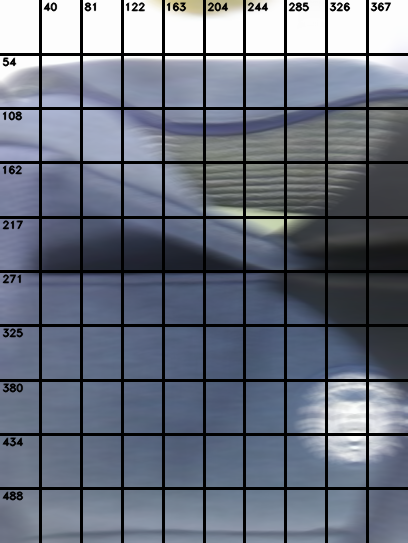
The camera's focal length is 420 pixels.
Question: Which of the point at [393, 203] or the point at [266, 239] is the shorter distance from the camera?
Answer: The point at [393, 203].

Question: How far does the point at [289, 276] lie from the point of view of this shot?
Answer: 4.0in.

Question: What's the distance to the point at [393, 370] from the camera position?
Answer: 2.5in.

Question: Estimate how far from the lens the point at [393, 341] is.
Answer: 2.5in.

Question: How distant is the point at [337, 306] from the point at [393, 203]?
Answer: 1.0in.

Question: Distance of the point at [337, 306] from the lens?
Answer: 3.2in.

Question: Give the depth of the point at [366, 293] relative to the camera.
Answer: 2.8in.

